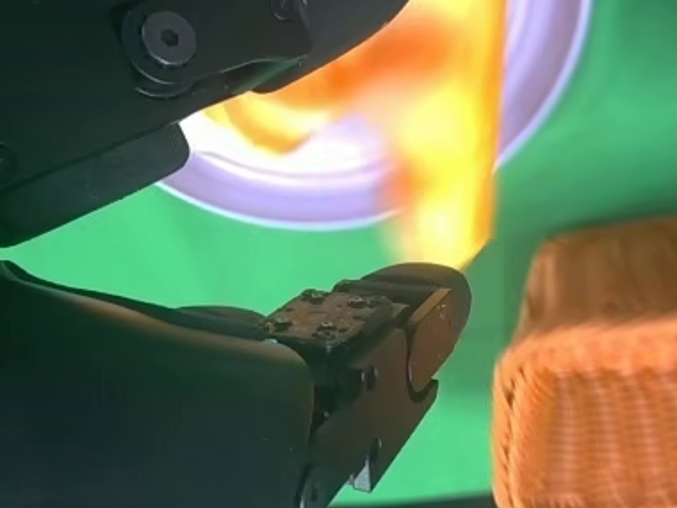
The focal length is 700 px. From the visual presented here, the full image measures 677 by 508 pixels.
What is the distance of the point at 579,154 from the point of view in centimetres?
31.5

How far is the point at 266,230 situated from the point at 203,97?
26.8 cm

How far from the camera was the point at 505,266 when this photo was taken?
37.1 centimetres

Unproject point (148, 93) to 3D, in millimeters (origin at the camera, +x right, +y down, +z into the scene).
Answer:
(-22, -19, 80)

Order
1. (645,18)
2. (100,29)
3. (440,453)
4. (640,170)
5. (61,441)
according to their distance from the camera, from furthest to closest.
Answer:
(440,453) → (640,170) → (645,18) → (100,29) → (61,441)

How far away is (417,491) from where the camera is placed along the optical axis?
1.875 ft

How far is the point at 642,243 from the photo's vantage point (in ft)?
1.09

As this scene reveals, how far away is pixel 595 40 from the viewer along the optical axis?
27.2 cm

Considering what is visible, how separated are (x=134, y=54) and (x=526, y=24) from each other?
0.21 meters

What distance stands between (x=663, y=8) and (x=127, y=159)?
0.817 feet

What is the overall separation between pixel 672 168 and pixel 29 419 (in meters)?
0.33

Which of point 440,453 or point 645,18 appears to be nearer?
point 645,18

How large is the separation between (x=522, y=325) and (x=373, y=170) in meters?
0.10

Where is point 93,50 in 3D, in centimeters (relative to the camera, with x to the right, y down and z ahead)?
(-2.8, -2.3, 7.6)

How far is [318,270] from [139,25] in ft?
0.99

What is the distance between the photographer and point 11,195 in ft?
0.24

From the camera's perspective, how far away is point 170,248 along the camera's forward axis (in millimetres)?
364

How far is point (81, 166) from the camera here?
0.08m

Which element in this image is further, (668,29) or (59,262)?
(59,262)

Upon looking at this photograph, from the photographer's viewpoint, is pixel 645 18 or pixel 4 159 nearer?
pixel 4 159

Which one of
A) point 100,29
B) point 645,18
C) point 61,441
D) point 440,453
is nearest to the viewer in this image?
point 61,441

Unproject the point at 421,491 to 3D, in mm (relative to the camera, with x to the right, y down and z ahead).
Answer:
(66, 190, 572)

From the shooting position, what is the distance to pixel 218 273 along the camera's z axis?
1.238ft
